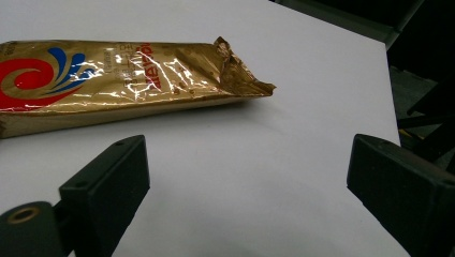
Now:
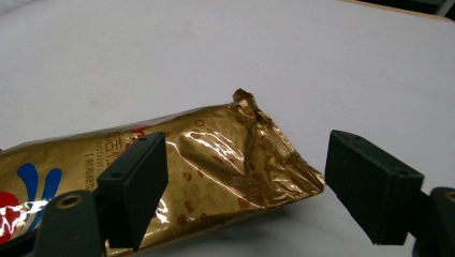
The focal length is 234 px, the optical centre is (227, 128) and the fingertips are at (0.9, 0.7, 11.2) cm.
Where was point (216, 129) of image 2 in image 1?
[202, 52]
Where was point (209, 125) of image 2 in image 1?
[197, 50]
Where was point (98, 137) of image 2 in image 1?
[112, 42]
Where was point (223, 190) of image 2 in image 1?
[206, 82]
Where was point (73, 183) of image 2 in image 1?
[94, 63]
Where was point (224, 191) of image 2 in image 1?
[207, 83]
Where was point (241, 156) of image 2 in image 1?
[218, 72]
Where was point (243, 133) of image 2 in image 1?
[221, 58]
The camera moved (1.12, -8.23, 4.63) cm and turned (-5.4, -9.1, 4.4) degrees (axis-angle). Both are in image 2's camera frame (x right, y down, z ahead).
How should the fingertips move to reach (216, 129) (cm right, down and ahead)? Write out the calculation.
Same point in image 1: (202, 52)
Lens distortion: small
With the camera's turn undone = (202, 52) rotated by (5.4, 9.1, -4.4) degrees = (232, 28)
Disparity in y = 28 - 129 = -101 px
Pixels from centre = 28 - 128 = -100 px
Depth = (focal length * move down - pixels from centre * move ahead) / disparity = (234 * (-8.23) - (-100) * 4.63) / (-101) = (-1925.82 - (-463)) / (-101) = -1462.82 / (-101) = 14.5 cm
Right of the camera = (x - centre x) * depth / focal length = (216 - 227) * 14.5 / 234 = -0.7 cm
Down from the camera = (y - centre y) * depth / focal length = (129 - 128) * 14.5 / 234 = 0.1 cm
From the fingertips = (right, down, depth) - fingertips = (-0.7, 0.1, 14.5) - (0.9, 0.7, 11.2) = (-1.6, -0.6, 3.3) cm
If I closed now, would that point be between the fingertips? no
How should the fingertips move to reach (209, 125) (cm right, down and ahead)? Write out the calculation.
Same point in image 1: (197, 50)
Lens distortion: small
With the camera's turn undone = (197, 50) rotated by (5.4, 9.1, -4.4) degrees = (227, 27)
Disparity in y = 27 - 125 = -98 px
Pixels from centre = 27 - 128 = -101 px
Depth = (focal length * move down - pixels from centre * move ahead) / disparity = (234 * (-8.23) - (-101) * 4.63) / (-98) = (-1925.82 - (-467.63)) / (-98) = -1458.19 / (-98) = 14.9 cm
Right of the camera = (x - centre x) * depth / focal length = (209 - 227) * 14.9 / 234 = -1.1 cm
Down from the camera = (y - centre y) * depth / focal length = (125 - 128) * 14.9 / 234 = -0.2 cm
From the fingertips = (right, down, depth) - fingertips = (-1.1, -0.2, 14.9) - (0.9, 0.7, 11.2) = (-2.0, -0.9, 3.7) cm
If I closed now, would that point be between the fingertips? no
